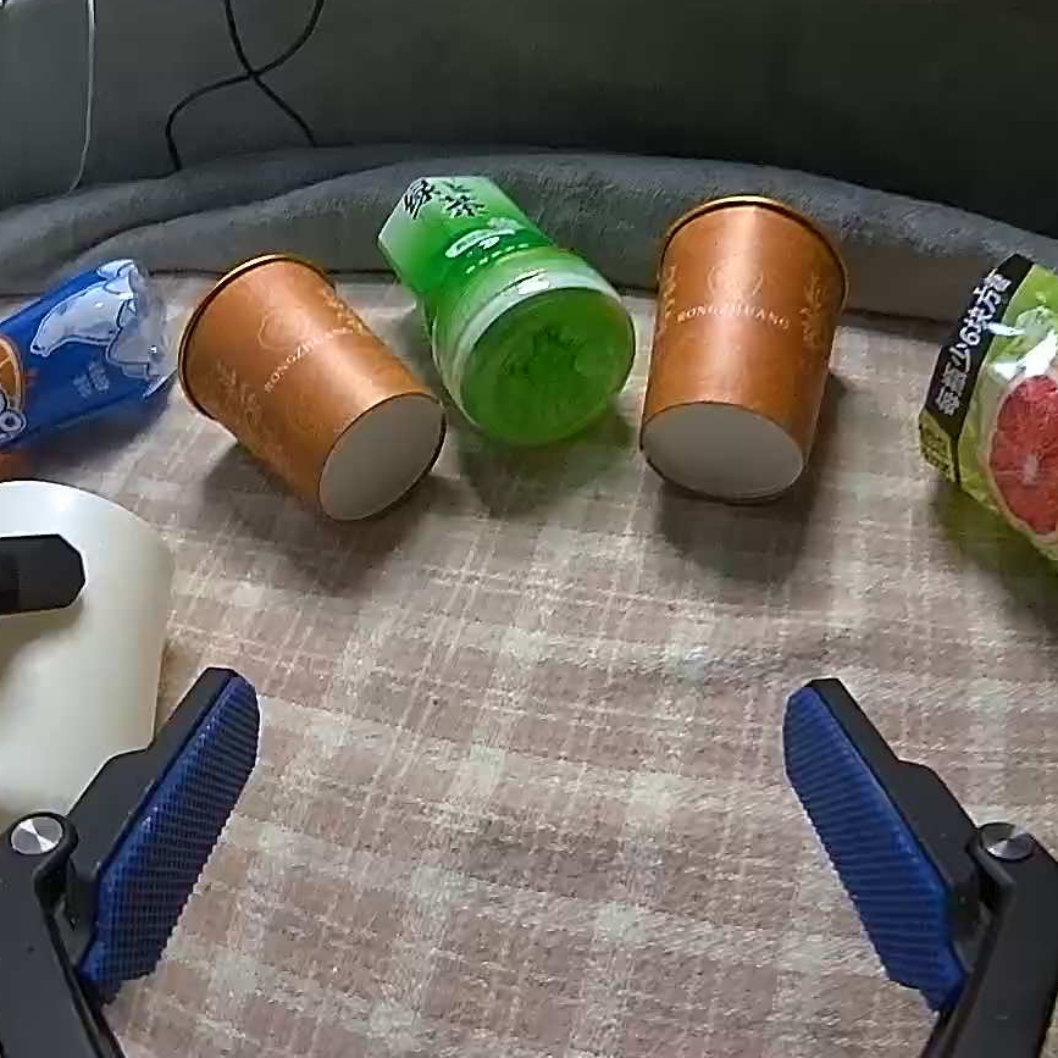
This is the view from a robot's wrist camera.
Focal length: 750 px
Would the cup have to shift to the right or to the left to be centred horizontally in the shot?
right
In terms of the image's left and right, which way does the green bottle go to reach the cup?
left
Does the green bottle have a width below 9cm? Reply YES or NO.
YES
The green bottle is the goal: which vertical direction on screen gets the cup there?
up
